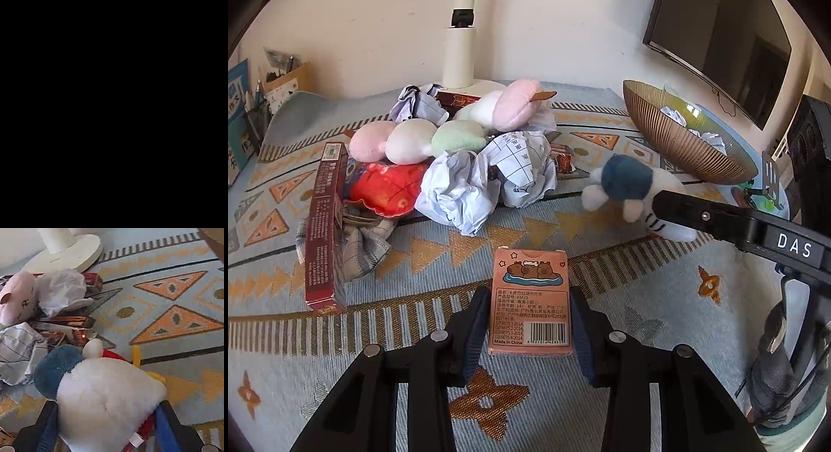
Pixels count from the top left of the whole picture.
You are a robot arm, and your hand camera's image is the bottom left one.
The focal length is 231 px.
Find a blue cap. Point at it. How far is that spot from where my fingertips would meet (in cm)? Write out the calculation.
Where the fingertips would meet: at (106, 410), depth: about 12.9 cm
Blue cap: at (57, 371), depth: about 14.3 cm
Ahead = object depth - fingertip depth = 14.3 - 12.9 = 1.4 cm
Right of the fingertips: about -3.1 cm
Down from the fingertips: about -2.1 cm
Total distance = sqrt(ahead^2 + right^2 + down^2) = sqrt(1.4^2 + (-3.1)^2 + (-2.1)^2) = 4.0 cm
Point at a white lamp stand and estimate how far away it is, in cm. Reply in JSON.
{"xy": [61, 254], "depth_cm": 36.0}
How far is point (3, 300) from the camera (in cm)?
18.7
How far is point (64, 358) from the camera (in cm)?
14.7
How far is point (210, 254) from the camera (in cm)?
24.7
